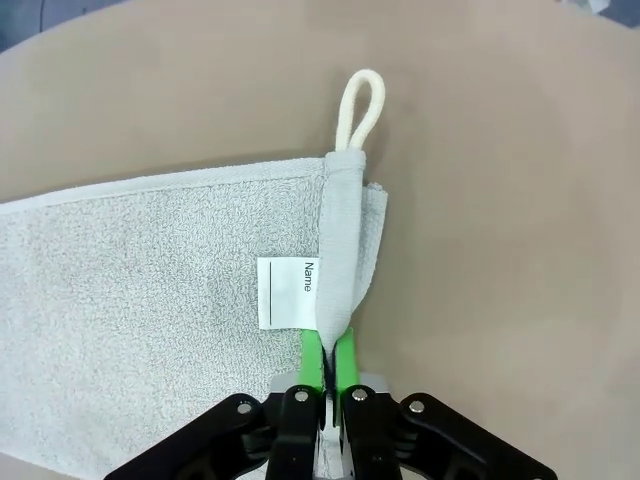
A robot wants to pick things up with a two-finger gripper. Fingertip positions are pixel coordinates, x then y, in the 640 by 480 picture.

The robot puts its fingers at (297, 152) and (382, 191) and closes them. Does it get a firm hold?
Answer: No

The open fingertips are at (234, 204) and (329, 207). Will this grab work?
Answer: No

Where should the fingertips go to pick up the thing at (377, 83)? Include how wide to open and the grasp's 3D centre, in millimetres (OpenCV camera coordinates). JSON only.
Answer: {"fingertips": [[314, 100], [401, 128]], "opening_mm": 38, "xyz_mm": [15, -56, 143]}

